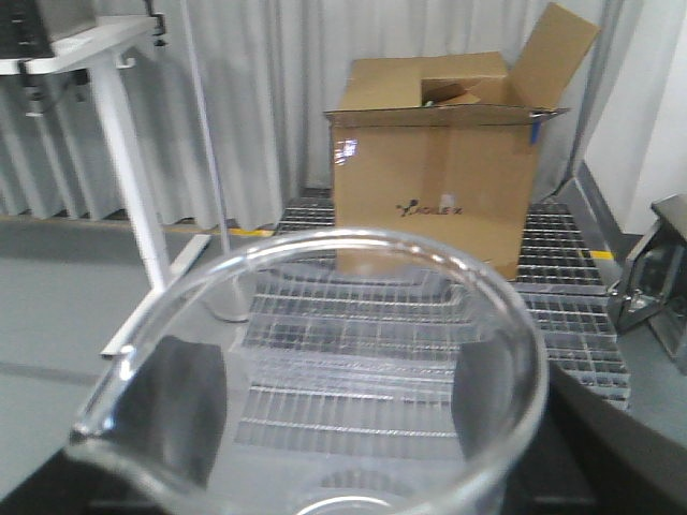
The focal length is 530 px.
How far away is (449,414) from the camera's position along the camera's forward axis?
3.215ft

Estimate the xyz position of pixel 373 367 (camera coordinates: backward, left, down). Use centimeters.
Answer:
(-104.6, -6.1, 25.2)

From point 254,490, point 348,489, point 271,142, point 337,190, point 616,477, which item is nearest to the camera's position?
point 616,477

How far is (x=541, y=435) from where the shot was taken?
0.297 feet

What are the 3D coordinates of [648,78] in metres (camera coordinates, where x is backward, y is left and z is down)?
(-1.645, -0.941, -0.495)

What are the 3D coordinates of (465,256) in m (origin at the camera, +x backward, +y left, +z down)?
(-0.121, -0.028, 0.004)

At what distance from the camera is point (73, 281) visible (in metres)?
1.90

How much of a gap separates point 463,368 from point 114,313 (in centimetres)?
180.6

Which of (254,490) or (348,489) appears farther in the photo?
(254,490)

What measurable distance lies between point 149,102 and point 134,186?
1.570 feet

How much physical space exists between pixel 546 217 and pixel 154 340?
1797 millimetres

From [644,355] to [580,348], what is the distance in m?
0.30

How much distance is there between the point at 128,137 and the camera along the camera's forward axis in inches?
59.92

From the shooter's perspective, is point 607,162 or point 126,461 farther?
point 607,162

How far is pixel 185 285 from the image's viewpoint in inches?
4.81

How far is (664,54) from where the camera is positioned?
61.55 inches

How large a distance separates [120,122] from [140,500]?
61.66 inches

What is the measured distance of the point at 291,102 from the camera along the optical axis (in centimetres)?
189.3

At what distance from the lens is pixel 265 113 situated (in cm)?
182.5

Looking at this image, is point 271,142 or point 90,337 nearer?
point 90,337

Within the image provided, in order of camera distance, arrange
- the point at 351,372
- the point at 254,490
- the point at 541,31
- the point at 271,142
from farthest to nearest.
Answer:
1. the point at 271,142
2. the point at 541,31
3. the point at 351,372
4. the point at 254,490

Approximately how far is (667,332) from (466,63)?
1001mm

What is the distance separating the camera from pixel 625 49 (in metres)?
1.62
